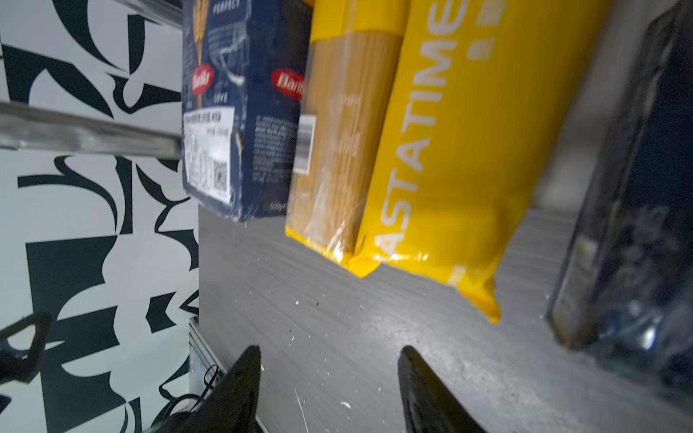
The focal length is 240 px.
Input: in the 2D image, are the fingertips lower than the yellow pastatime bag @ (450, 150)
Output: Yes
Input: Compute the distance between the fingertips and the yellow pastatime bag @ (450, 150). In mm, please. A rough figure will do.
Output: Roughly 95 millimetres
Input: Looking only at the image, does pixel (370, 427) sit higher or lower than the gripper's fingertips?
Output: Lower
